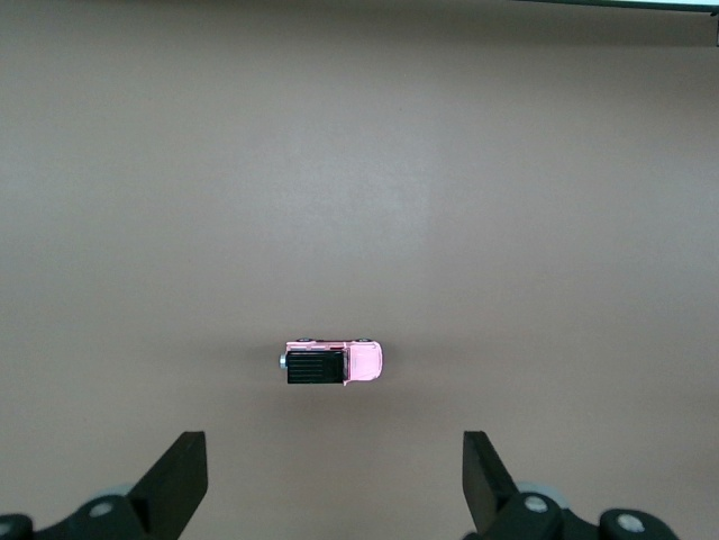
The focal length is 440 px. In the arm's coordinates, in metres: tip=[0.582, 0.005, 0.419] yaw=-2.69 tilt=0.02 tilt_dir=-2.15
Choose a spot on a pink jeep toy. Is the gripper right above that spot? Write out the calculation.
Pink jeep toy: at (310, 360)
Going straight down, the gripper lands at: (350, 296)
Gap right in the picture ≈ -0.051 m
Gap up in the picture ≈ -0.072 m
Picture right, in the arm's axes = (cos(yaw), sin(yaw)) = (cos(-2.69), sin(-2.69)) = (-0.900, -0.436)
Picture up, in the arm's axes = (-sin(yaw), cos(yaw)) = (0.436, -0.900)
Move = gap right × picture right + gap up × picture up = -0.051 × (-0.900, -0.436) + (-0.072) × (0.436, -0.900) = (0.015, 0.087) m
New position = tip + move = (0.582, 0.005) + (0.015, 0.087) = (0.597, 0.092) m
Length of the move = √(0.015² + 0.087²) = 0.088 m
Lined up (within 0.02 m)? 0.088 ≥ 0.02, so no
